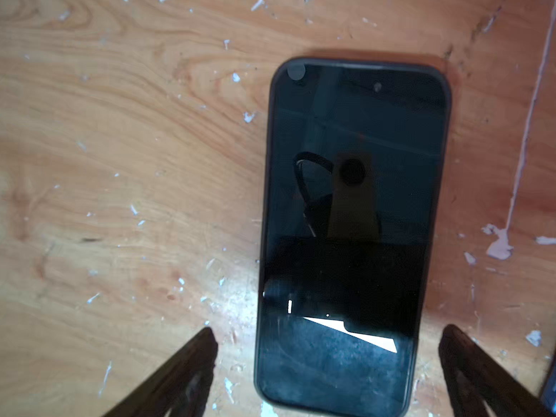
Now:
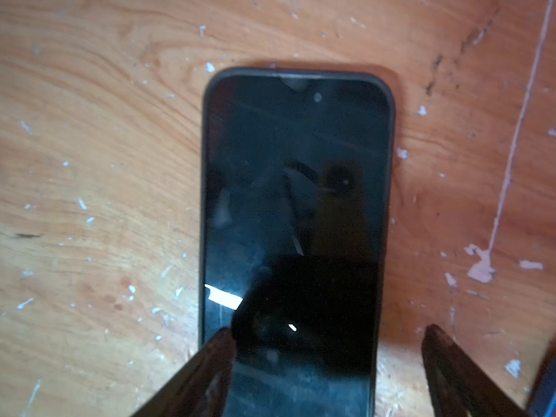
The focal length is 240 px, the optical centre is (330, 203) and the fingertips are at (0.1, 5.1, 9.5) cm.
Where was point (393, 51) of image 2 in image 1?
[405, 46]
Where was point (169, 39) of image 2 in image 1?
[198, 55]
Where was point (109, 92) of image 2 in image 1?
[149, 108]
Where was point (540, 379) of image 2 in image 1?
out of view
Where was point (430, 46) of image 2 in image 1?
[441, 38]
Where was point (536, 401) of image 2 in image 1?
out of view
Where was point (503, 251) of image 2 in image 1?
[520, 229]
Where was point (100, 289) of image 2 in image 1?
[154, 282]
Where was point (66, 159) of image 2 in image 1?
[117, 171]
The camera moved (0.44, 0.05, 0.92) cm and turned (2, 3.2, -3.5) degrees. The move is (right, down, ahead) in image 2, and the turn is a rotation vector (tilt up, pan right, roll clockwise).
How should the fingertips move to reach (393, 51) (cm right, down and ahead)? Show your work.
Match in image 1: (405, 46)
Lens distortion: small
Corrected for the turn = (405, 46) rotated by (-2, -3.2, 3.5) degrees = (398, 64)
Shift in y = 64 - 51 = 13 px
Pixels from centre = 64 - 203 = -139 px
Depth = (focal length · move down - pixels from centre · move ahead) / shift = (240 · 0.05 - (-139) · 0.92) / 13 = (12 - (-127.88)) / 13 = 139.88 / 13 = 10.8 cm
Right of the camera ≈ 2.9 cm
Down from the camera ≈ -6.4 cm
Offset = (right, down, depth) - fingertips = (2.9, -6.4, 10.8) - (0.1, 5.1, 9.5) = (2.8, -11.5, 1.3) cm
Would the fingertips close on that exact spot? no
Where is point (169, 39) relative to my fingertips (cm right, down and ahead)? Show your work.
Match in image 1: (198, 55)
Lens distortion: small
Corrected for the turn = (198, 55) rotated by (-2, -3.2, 3.5) degrees = (192, 54)
Shift in x = 192 - 169 = 23 px
Pixels from centre = 192 - 330 = -138 px
Depth = (focal length · move right - pixels from centre · move ahead) / shift = (240 · 0.44 - (-138) · 0.92) / 23 = (105.6 - (-126.96)) / 23 = 232.56 / 23 = 10.1 cm
Right of the camera ≈ -6.8 cm
Down from the camera ≈ -6.4 cm
Offset = (right, down, depth) - fingertips = (-6.8, -6.4, 10.1) - (0.1, 5.1, 9.5) = (-6.9, -11.5, 0.6) cm
Would the fingertips close on that exact spot? no
